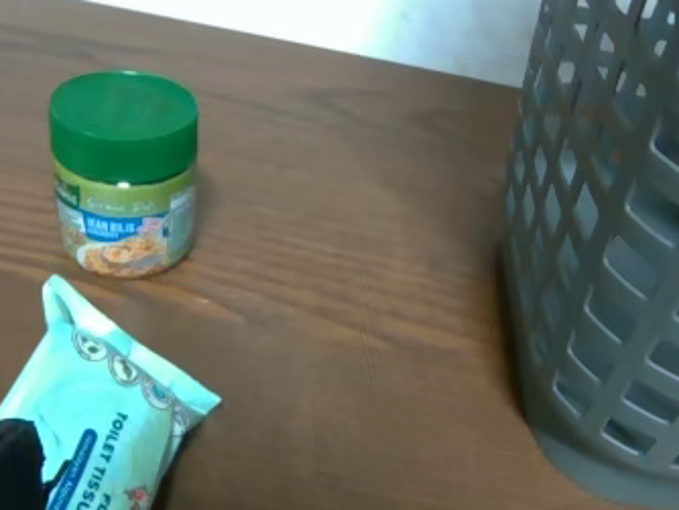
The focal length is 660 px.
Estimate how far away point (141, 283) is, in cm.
33.2
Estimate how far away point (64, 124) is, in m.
0.281
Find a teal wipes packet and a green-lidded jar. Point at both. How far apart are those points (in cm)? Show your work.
Teal wipes packet: pixel (112, 405), depth ≈ 22.4 cm
Green-lidded jar: pixel (122, 112), depth ≈ 29.7 cm
Gap in the image plane ≈ 11.5 cm
Depth gap = 29.7 − 22.4 = 7.3 cm
Straight-line distance = √(gap in the image plane² + depth gap²) = √(11.5² + 7.3²) = 13.6 cm
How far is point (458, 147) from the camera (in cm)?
50.8
